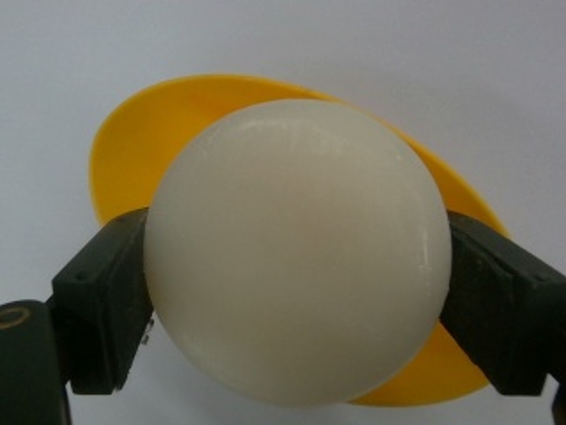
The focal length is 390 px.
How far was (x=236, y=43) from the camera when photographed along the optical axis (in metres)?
0.163

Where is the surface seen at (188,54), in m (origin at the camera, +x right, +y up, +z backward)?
(-0.042, 0.070, -0.167)

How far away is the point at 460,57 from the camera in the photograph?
14.9cm

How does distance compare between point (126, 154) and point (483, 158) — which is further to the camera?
point (483, 158)

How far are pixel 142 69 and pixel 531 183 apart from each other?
16.6cm

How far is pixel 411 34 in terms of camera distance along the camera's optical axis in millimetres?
152

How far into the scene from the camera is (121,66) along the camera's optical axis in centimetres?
17.3

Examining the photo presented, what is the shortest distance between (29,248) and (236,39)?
14.0 centimetres

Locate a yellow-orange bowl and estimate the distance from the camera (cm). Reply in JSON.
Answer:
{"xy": [151, 133], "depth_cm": 11.8}

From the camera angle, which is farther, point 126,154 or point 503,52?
point 503,52

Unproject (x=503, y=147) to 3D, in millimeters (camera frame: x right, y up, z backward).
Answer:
(81, 24, -147)

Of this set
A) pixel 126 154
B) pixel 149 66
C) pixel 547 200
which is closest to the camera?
pixel 126 154

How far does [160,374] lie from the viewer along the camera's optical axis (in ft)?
0.549

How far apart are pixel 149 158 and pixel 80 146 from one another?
0.076 metres

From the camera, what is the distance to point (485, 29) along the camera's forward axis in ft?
0.484

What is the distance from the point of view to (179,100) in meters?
0.114

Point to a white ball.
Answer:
[298,252]

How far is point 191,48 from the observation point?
0.548ft
